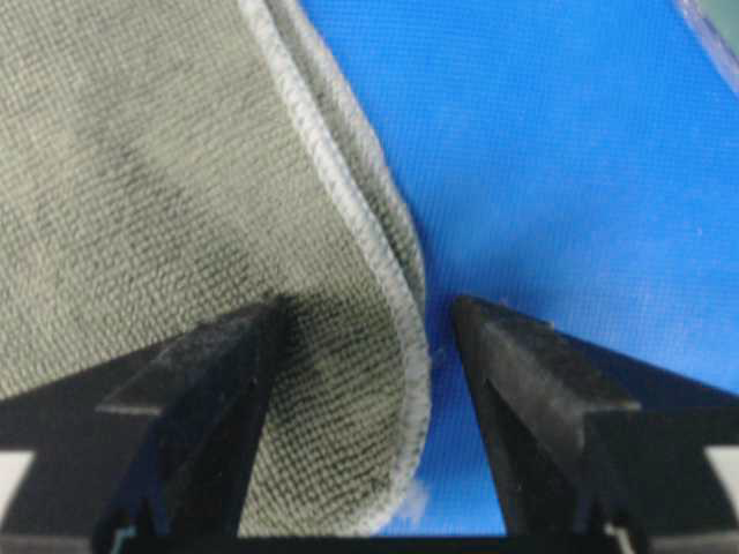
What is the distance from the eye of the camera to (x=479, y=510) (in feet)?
0.508

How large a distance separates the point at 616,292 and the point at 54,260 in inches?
4.29

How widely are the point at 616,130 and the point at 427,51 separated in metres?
0.040

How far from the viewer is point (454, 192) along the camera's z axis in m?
0.148

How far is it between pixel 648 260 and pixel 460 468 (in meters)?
0.057

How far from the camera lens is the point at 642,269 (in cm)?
15.0

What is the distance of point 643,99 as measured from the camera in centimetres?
14.8

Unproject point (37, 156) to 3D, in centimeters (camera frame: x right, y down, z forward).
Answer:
(-6.1, -2.5, 14.1)

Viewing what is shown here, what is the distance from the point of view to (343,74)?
146mm

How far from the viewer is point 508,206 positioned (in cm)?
14.8

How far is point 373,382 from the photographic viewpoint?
145mm

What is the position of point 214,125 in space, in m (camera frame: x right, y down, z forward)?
(-0.029, -0.031, 0.144)

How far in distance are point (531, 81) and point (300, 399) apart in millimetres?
78

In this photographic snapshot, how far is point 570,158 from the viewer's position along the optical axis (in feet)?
0.488

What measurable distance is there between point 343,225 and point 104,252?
45 millimetres

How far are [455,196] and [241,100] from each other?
45 millimetres

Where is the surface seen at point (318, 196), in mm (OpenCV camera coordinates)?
(-9, -17, 143)

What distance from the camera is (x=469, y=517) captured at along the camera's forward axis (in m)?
0.155
